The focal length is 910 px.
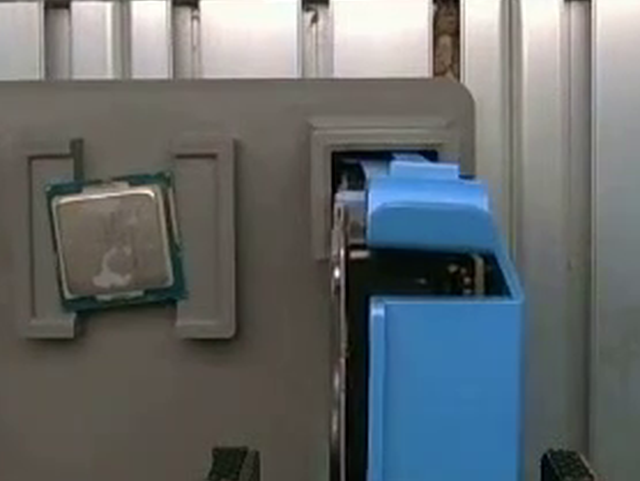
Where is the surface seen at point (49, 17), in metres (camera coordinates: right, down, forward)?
(-0.084, -0.070, 0.280)

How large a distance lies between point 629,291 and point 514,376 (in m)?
0.173

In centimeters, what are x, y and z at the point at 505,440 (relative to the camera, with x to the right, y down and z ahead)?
(2.5, 2.7, 12.6)

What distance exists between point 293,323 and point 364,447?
15.4cm

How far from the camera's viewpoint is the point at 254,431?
0.288m

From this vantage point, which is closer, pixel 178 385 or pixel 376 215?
pixel 376 215

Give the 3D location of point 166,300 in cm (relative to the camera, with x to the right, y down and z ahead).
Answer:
(-4.6, 1.7, 27.9)

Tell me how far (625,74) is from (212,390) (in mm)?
159

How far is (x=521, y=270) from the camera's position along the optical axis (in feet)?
0.928

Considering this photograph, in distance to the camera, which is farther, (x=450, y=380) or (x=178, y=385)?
(x=178, y=385)

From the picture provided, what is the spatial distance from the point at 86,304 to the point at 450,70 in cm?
13.0

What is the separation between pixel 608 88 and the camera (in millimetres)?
273

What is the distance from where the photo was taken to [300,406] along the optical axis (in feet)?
0.939

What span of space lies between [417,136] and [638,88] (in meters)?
0.072

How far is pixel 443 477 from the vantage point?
12.7cm

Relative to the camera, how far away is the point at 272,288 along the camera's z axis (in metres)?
0.280

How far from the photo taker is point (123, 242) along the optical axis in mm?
267

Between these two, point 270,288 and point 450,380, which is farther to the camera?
point 270,288

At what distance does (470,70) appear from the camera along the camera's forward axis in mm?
274

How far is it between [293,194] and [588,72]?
0.098 metres

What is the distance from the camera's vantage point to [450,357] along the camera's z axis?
0.407ft
